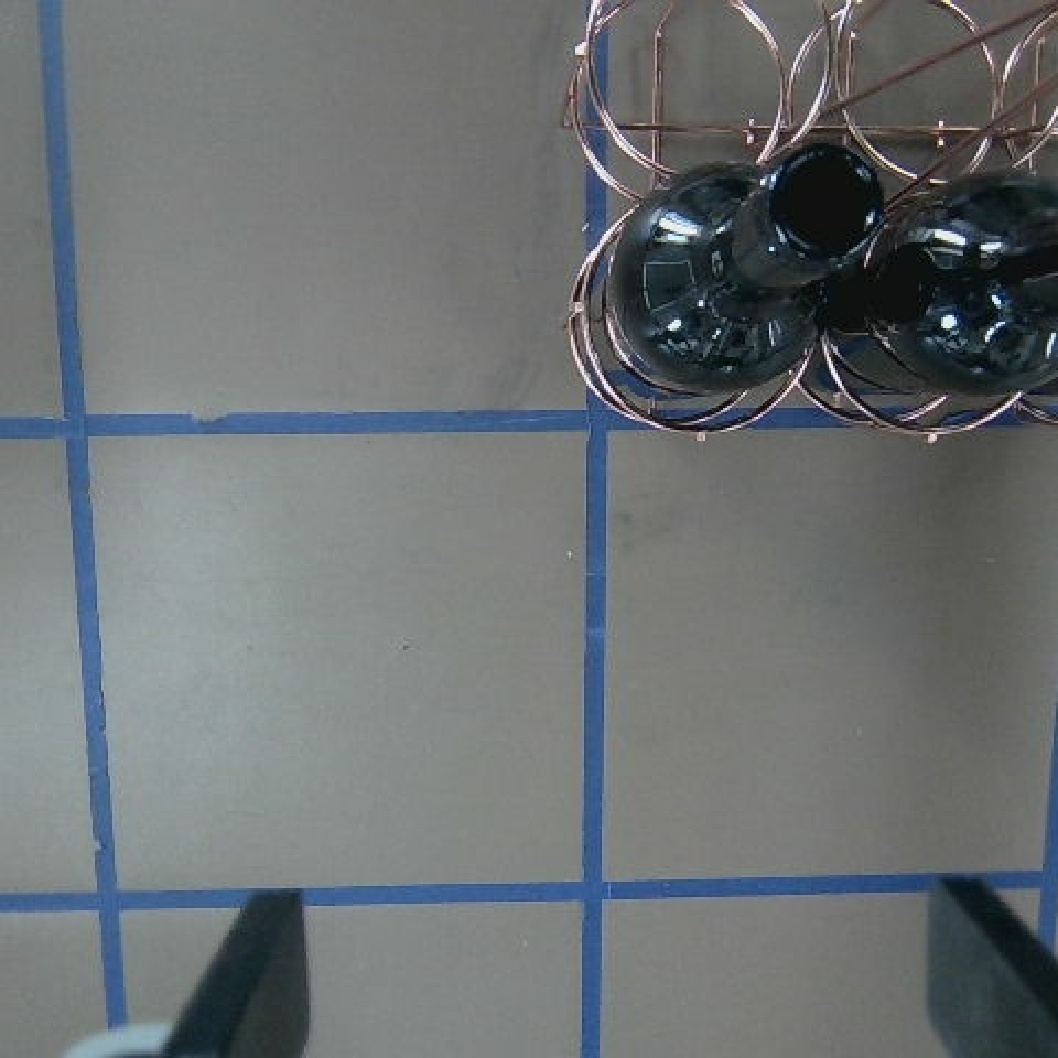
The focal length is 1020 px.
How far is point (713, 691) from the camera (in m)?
0.505
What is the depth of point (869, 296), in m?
0.340
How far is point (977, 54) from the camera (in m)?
0.461
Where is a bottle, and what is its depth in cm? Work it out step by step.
Pixel: (721, 254)
Edge pixels: (729, 166), (771, 378)
Apparent size = √((771 − 729)² + (378 − 166)²) = 216 px
Real size ≈ 6.5 cm
Distance = focal length × real size / apparent size = 1020 × 6.5 / 216 = 30.7 cm
